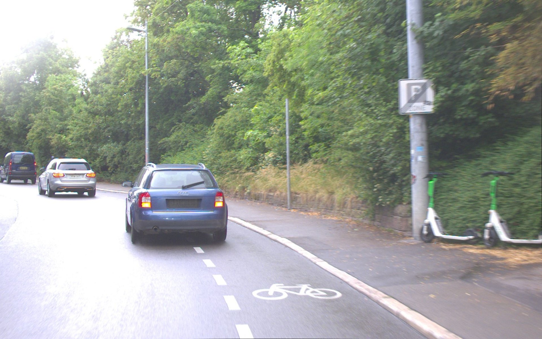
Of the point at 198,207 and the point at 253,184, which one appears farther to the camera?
the point at 253,184

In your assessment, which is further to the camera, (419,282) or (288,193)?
(288,193)

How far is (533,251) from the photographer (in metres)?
14.0

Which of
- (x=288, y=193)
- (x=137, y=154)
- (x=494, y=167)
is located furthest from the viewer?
(x=137, y=154)

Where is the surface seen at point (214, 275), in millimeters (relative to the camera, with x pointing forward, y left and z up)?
(12719, 714, -1433)

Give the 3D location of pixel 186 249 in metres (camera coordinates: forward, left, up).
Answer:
(16.55, 1.42, -1.41)

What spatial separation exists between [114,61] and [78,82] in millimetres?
8651

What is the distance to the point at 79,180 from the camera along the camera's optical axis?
35.7m

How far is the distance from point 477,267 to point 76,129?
51677 mm

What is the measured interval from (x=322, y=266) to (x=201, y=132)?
28965mm

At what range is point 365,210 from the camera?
20.7m

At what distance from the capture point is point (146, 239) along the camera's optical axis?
16.8 meters

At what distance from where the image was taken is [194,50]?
41.9 m

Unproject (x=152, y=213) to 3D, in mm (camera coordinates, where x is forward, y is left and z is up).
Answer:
(16347, 1981, -789)

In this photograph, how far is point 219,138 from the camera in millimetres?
36865

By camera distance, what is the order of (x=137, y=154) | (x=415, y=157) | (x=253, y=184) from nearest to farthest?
1. (x=415, y=157)
2. (x=253, y=184)
3. (x=137, y=154)

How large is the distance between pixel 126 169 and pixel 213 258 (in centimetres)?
4108

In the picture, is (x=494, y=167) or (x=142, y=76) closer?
(x=494, y=167)

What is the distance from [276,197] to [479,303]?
19894 millimetres

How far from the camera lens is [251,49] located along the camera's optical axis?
135 feet

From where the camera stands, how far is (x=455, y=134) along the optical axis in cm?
1646

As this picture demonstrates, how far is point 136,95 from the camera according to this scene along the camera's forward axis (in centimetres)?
4850

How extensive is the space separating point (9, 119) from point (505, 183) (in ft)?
219
